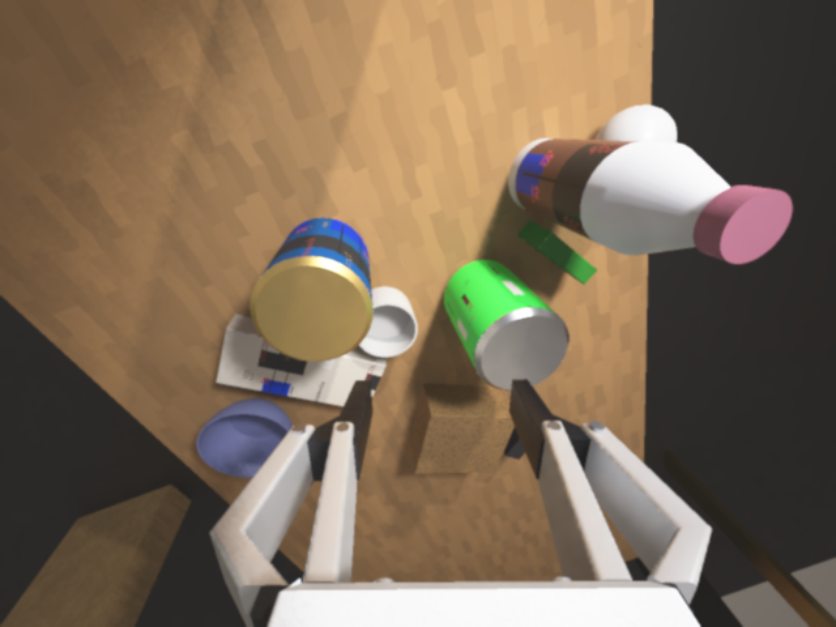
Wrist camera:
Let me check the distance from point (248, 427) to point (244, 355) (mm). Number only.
112
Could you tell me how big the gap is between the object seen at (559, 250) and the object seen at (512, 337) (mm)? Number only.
29
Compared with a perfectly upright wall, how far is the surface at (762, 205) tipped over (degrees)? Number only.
90
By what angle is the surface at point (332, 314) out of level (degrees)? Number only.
0
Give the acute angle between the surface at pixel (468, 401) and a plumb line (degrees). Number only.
0
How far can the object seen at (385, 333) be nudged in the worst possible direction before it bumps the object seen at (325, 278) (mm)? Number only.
10
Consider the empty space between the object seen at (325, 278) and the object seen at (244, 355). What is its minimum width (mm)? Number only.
42
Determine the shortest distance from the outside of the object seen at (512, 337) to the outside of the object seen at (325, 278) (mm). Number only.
78
